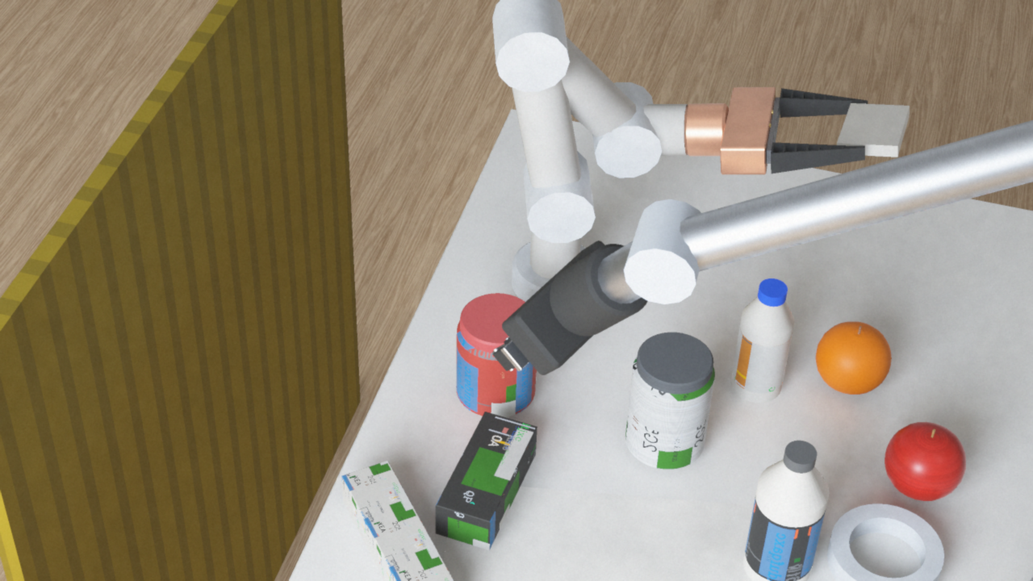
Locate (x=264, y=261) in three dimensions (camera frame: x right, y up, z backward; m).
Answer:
(-0.314, 0.036, -2.170)

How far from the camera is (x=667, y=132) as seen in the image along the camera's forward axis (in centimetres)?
192.0

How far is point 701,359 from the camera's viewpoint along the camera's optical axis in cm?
177.0

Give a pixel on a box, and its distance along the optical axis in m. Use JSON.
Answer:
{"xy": [486, 480], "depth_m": 1.755}

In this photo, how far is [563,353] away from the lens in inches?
53.50

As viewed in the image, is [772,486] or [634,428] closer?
[772,486]

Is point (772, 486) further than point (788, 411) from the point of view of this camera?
No

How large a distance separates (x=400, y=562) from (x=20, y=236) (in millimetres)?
1585

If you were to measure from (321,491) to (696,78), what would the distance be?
4.106 ft

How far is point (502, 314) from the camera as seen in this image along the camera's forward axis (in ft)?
6.013

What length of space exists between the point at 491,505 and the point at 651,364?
8.47 inches

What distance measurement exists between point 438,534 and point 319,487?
0.907 meters

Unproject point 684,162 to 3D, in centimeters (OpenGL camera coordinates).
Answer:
(21.3, 16.2, -220.8)

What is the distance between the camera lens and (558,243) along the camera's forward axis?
6.408 ft

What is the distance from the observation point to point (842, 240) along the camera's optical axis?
6.917ft

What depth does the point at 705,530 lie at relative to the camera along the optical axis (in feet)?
5.821

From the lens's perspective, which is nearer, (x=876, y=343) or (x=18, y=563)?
(x=18, y=563)

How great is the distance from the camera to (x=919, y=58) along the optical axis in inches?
137.73
